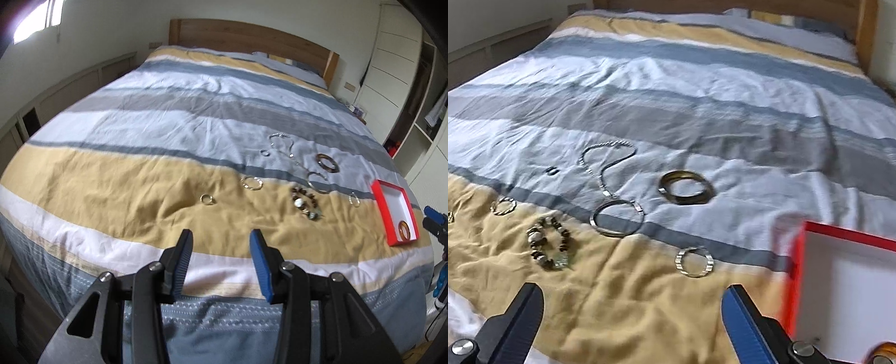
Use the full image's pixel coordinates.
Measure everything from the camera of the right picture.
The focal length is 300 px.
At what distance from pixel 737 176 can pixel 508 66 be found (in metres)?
1.09

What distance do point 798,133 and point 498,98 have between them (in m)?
0.79

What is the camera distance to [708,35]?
1336 mm

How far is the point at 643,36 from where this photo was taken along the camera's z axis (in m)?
1.37

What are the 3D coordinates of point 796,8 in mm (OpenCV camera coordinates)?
(773, -1039, 1458)

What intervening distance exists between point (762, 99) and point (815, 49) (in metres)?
0.91

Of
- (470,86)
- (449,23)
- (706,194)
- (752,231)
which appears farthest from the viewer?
(449,23)

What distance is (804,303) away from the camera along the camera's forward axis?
0.939ft

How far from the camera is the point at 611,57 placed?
3.451 feet

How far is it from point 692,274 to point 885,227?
1.022 ft

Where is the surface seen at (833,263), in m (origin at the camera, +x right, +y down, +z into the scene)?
(0.203, 0.094, 0.323)

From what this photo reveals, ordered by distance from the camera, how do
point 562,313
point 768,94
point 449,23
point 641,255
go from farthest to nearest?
point 449,23
point 768,94
point 641,255
point 562,313

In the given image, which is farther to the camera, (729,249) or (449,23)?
(449,23)

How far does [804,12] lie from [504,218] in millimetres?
1849

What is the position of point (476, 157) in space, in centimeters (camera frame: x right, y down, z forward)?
(-36.7, -5.6, 48.0)

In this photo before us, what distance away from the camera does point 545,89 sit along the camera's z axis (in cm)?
77.3

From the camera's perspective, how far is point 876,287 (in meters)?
0.29

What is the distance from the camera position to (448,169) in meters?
0.44

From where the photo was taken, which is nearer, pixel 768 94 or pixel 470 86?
pixel 768 94

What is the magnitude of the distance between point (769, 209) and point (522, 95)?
71.7 centimetres

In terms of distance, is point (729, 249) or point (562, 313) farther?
point (729, 249)

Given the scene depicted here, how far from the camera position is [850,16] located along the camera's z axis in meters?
1.36

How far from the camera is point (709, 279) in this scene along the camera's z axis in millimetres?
310
